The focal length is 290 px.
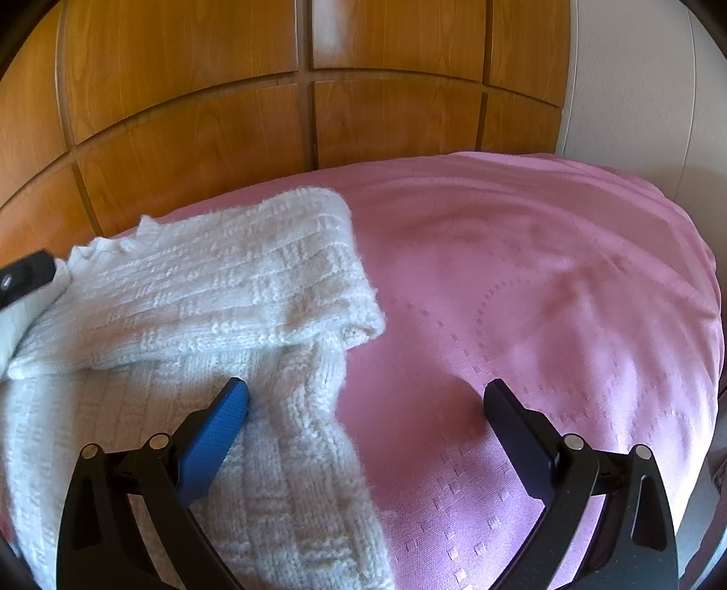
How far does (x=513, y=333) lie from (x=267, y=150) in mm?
417

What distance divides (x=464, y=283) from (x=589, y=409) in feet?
0.350

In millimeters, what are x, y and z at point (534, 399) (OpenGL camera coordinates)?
(79, -48, -109)

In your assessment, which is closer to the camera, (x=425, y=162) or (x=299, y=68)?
(x=299, y=68)

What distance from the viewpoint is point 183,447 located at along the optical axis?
61mm

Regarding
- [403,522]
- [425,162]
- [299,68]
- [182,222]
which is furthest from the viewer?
[425,162]

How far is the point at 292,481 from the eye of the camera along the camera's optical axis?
0.260ft

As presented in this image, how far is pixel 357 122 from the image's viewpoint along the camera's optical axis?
0.421 m

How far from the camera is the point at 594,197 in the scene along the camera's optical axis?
0.310m

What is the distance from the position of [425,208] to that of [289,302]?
19.2cm

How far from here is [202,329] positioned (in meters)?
0.111

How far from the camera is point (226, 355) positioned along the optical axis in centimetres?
11.6

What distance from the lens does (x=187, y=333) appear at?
108mm

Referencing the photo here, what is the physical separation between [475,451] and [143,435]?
0.141 m

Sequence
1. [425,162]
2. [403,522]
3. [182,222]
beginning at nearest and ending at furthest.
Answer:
[403,522], [182,222], [425,162]

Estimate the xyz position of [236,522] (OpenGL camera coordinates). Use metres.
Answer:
(-0.044, -0.077, -0.068)

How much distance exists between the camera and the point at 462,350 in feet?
0.435

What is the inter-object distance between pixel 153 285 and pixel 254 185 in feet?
0.951

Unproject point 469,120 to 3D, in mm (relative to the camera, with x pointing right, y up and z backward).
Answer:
(223, 373, -499)

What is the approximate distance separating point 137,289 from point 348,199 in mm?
228

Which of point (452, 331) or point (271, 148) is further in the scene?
point (271, 148)

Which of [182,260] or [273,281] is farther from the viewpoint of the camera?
[182,260]

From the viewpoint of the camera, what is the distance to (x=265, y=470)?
8.3cm
